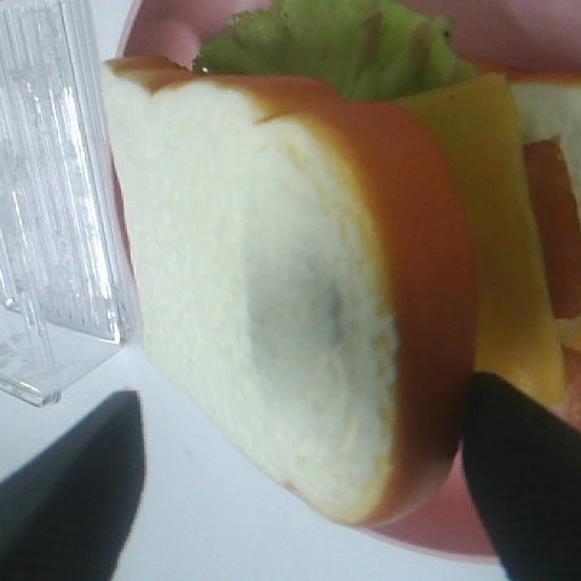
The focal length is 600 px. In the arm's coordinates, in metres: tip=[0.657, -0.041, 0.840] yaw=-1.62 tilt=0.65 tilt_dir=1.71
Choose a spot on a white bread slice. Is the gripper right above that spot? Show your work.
White bread slice: at (300, 248)
Spot straight below the gripper: (292, 425)
Gap right in the picture ~ 0.002 m
Gap up in the picture ~ 0.039 m
Picture right, in the arm's axes = (cos(yaw), sin(yaw)) = (cos(-1.62), sin(-1.62)) = (-0.049, -0.999)
Picture up, in the arm's axes = (-sin(yaw), cos(yaw)) = (0.999, -0.049)
Move = gap right * picture right + gap up * picture up = 0.002 * (-0.049, -0.999) + 0.039 * (0.999, -0.049) = (0.039, -0.004) m
Target = tip + move = (0.657, -0.041) + (0.039, -0.004) = (0.696, -0.045) m
Length of the move = sqrt(0.039**2 + (-0.004)**2) = 0.039 m
Lined up (within 0.02 m)? 0.039 >= 0.02, so no
